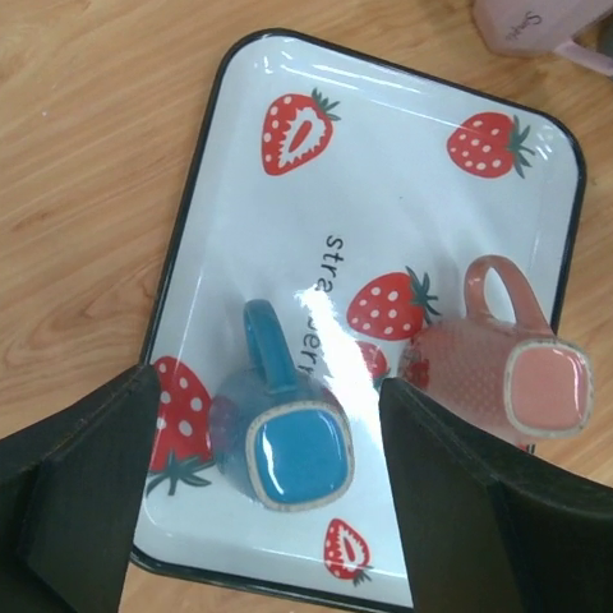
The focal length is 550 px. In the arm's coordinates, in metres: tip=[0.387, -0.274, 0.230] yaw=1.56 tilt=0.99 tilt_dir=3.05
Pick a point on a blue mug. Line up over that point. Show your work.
Blue mug: pixel (277, 418)
Where the gripper would land: (227, 376)
Gap right in the image ≈ 0.019 m
Gap up in the image ≈ -0.019 m
Image right, in the arm's axes = (cos(yaw), sin(yaw)) = (cos(1.56), sin(1.56)) = (0.011, 1.000)
Image up, in the arm's axes = (-sin(yaw), cos(yaw)) = (-1.000, 0.011)
Move = gap right × image right + gap up × image up = 0.019 × (0.011, 1.000) + (-0.019) × (-1.000, 0.011) = (0.019, 0.019) m
Goal = tip + move = (0.387, -0.274) + (0.019, 0.019) = (0.406, -0.255) m
Distance to move = √(0.019² + 0.019²) = 0.027 m
Lined up before moving (within 0.02 m)? 0.027 ≥ 0.02, so no
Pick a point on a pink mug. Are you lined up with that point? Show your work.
Pink mug: pixel (502, 373)
Where the gripper would land: (227, 376)
Gap right in the image ≈ 0.133 m
Gap up in the image ≈ 0.004 m
Image right, in the arm's axes = (cos(yaw), sin(yaw)) = (cos(1.56), sin(1.56)) = (0.011, 1.000)
Image up, in the arm's axes = (-sin(yaw), cos(yaw)) = (-1.000, 0.011)
Move = gap right × image right + gap up × image up = 0.133 × (0.011, 1.000) + 0.004 × (-1.000, 0.011) = (-0.003, 0.133) m
Goal = tip + move = (0.387, -0.274) + (-0.003, 0.133) = (0.384, -0.141) m
Distance to move = √((-0.003)² + 0.133²) = 0.133 m
Lined up (within 0.02 m)? 0.133 ≥ 0.02, so no
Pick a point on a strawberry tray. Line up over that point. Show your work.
Strawberry tray: pixel (374, 175)
Where the gripper would land: (227, 376)
Gap right in the image ≈ 0.097 m
Gap up in the image ≈ 0.139 m
Image right, in the arm's axes = (cos(yaw), sin(yaw)) = (cos(1.56), sin(1.56)) = (0.011, 1.000)
Image up, in the arm's axes = (-sin(yaw), cos(yaw)) = (-1.000, 0.011)
Move = gap right × image right + gap up × image up = 0.097 × (0.011, 1.000) + 0.139 × (-1.000, 0.011) = (-0.138, 0.099) m
Goal = tip + move = (0.387, -0.274) + (-0.138, 0.099) = (0.249, -0.175) m
Distance to move = √((-0.138)² + 0.099²) = 0.170 m
Lined up before moving (within 0.02 m)? 0.170 ≥ 0.02, so no
